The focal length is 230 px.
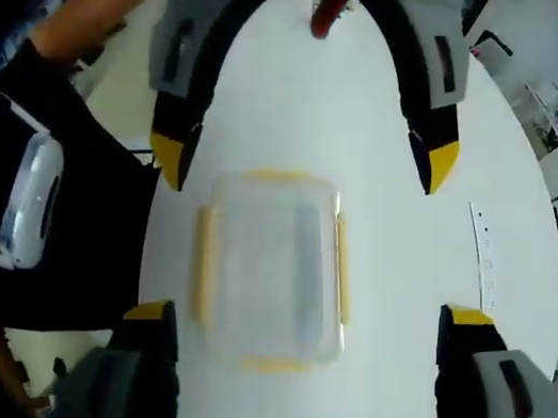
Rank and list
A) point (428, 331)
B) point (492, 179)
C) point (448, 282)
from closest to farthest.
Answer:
point (428, 331) < point (448, 282) < point (492, 179)

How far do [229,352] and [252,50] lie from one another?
2.046ft

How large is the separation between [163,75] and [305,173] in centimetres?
27.5

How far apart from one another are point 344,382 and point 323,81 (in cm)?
54.8

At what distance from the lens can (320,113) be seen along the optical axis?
385 mm

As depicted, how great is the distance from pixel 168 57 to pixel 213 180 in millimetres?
262

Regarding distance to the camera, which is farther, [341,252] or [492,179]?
[492,179]

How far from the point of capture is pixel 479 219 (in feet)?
1.043

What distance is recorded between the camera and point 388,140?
37.0cm

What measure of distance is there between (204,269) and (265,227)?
0.333 feet

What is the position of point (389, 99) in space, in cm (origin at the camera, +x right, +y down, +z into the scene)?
(24.1, -24.8, 41.5)

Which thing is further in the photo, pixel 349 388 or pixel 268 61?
pixel 268 61

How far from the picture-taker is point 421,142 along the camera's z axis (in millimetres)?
99

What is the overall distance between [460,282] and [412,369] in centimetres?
17.0

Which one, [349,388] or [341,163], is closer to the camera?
[349,388]

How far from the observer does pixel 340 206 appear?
1.050ft

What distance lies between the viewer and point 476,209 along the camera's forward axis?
1.067ft

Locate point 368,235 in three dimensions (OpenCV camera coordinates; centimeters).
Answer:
(12.9, 3.8, 30.5)

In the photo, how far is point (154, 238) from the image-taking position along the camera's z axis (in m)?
0.295

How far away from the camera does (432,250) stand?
0.975 ft

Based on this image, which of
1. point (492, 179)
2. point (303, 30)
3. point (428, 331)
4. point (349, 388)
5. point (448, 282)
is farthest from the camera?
point (303, 30)

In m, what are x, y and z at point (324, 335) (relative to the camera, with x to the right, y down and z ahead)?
(0.056, 0.165, 0.256)

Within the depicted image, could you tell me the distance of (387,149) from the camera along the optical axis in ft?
1.187
